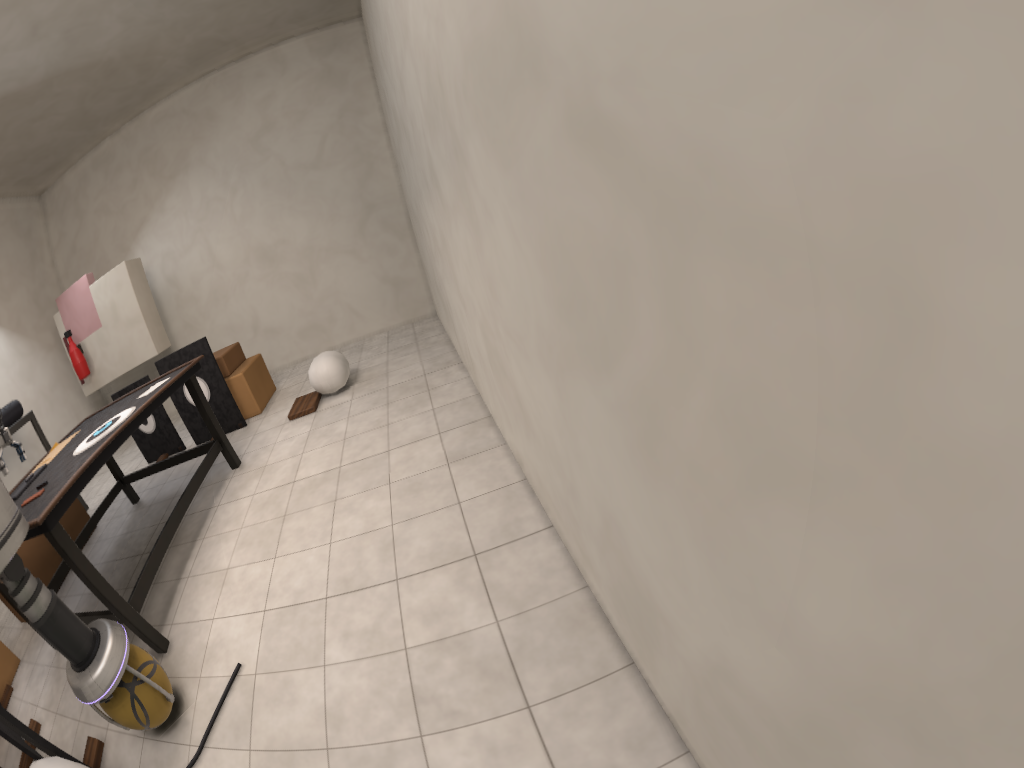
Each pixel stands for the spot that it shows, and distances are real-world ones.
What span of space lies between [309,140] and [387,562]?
4.16m

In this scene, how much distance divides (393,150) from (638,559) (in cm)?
421.3

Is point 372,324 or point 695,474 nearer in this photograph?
point 695,474

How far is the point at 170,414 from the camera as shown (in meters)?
3.74

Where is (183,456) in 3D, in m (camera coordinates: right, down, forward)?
(-2.305, 0.509, 2.018)

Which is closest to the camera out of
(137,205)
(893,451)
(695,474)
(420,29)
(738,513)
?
(893,451)

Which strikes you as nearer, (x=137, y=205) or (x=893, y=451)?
(x=893, y=451)

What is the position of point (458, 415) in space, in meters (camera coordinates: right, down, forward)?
(-0.306, 0.180, 2.210)

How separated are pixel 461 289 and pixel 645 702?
162.4cm

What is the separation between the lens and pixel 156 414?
8.109 feet

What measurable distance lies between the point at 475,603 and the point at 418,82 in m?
1.76

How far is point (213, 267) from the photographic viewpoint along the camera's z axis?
11.061 ft

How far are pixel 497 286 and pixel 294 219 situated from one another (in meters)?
3.78

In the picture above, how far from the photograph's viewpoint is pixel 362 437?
2.22 meters

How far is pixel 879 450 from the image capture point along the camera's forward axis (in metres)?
0.15

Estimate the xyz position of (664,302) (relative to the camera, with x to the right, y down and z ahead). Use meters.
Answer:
(0.138, -0.074, 0.329)

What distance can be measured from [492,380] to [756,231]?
1448 millimetres

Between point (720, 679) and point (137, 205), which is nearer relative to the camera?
point (720, 679)

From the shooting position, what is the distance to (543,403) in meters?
0.90

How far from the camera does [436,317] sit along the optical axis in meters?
4.32

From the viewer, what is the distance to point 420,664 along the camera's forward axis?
0.92 metres

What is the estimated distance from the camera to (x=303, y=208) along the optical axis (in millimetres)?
3498

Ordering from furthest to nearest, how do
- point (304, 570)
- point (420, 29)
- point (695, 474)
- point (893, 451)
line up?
point (304, 570) → point (420, 29) → point (695, 474) → point (893, 451)
